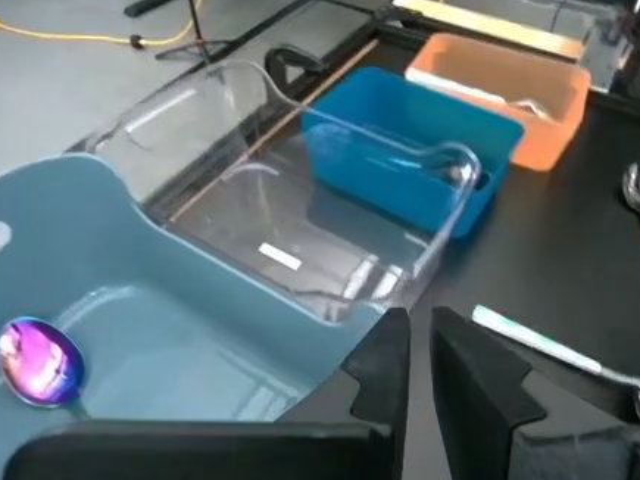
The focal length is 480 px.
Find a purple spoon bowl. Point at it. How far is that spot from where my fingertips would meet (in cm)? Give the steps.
Where the fingertips would meet: at (416, 326), depth ≈ 11.0 cm
Purple spoon bowl: at (38, 360), depth ≈ 30.1 cm
Ahead = object depth - fingertip depth = 30.1 - 11.0 = 19.1 cm
Right of the fingertips ≈ -22.3 cm
Down from the fingertips ≈ 5.5 cm
Total distance = sqrt(ahead^2 + right^2 + down^2) = sqrt(19.1^2 + (-22.3)^2 + 5.5^2) = 29.9 cm
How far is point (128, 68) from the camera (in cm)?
213.6
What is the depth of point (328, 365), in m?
0.308
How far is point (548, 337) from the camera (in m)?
0.375
